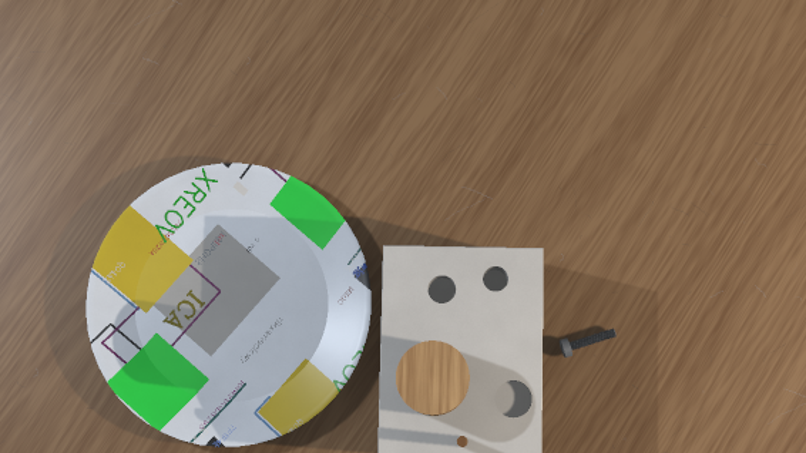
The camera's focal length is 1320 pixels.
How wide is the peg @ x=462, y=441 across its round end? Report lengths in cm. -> 0.6 cm
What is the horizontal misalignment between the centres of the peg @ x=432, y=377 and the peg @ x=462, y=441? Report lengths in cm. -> 3.8 cm
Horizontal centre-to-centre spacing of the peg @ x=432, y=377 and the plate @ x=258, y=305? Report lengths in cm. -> 13.6 cm
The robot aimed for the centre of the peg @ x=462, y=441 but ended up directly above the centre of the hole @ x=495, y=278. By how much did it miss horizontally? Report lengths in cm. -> 9.5 cm
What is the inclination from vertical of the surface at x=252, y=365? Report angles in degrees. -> 90°
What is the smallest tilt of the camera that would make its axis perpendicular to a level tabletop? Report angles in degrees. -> 10°
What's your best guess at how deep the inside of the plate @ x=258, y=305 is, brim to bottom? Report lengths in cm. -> 1.0 cm
